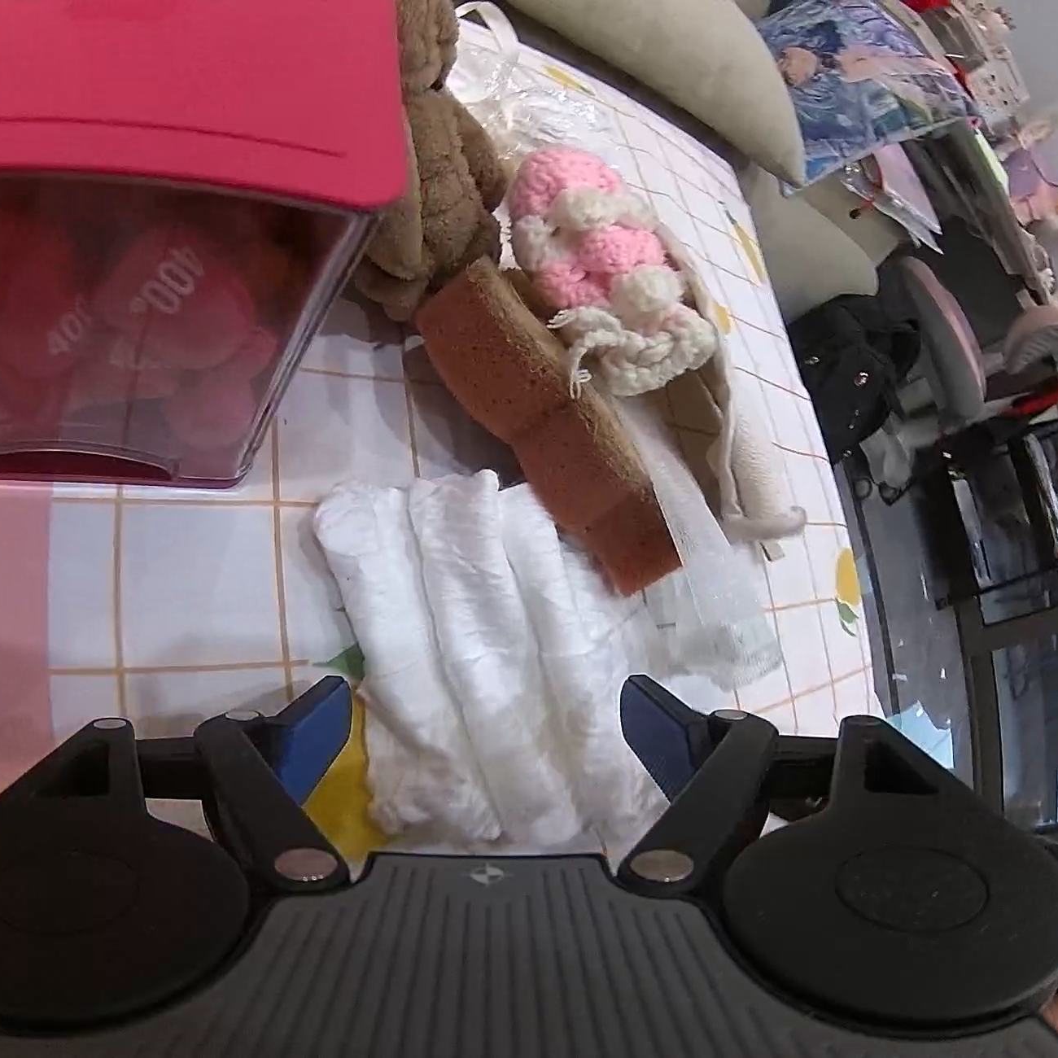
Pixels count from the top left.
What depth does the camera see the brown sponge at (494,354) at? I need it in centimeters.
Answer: about 18.0 centimeters
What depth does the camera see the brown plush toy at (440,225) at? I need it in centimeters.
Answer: about 17.5 centimeters
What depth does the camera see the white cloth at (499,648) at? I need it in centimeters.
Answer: about 16.8 centimeters
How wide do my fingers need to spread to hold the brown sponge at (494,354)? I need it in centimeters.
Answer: about 3.3 centimeters
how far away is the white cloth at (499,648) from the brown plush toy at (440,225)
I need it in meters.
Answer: about 0.133 meters
